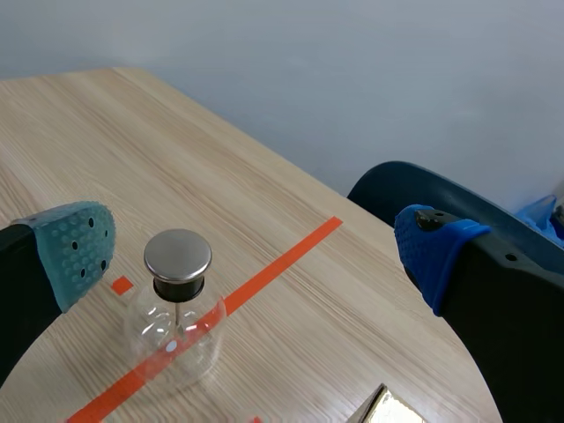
Which of the surface at [177, 259] or the surface at [436, 334] is the shorter distance from the camera? Reply in plain English.

That would be the surface at [177, 259].

how far is the surface at [40, 293] from the surface at [436, 334] in real life
In centimetres, please. Reply in plain English.

My estimate is 45.8 centimeters.

Between the flask at [177, 317] and the surface at [405, 372], which is at greater depth? Reply in plain English.

Farther: the surface at [405, 372]

